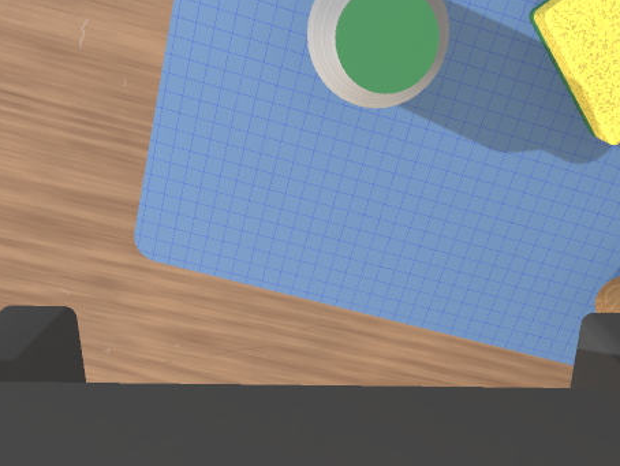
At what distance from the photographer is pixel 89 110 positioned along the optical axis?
30.0cm

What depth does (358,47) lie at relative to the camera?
187 mm

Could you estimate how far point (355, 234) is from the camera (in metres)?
0.317

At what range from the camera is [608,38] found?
261 millimetres

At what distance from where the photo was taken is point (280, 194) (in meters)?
0.311

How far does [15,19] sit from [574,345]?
317 millimetres

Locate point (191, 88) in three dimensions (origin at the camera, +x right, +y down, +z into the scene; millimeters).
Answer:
(-54, -66, 295)

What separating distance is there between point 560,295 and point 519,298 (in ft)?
0.071

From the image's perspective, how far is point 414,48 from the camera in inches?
7.35

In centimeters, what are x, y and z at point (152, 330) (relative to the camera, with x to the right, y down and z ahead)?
(-8.4, 5.2, 33.7)

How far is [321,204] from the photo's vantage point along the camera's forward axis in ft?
1.024

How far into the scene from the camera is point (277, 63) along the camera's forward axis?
0.291 metres

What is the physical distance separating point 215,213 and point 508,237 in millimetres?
148
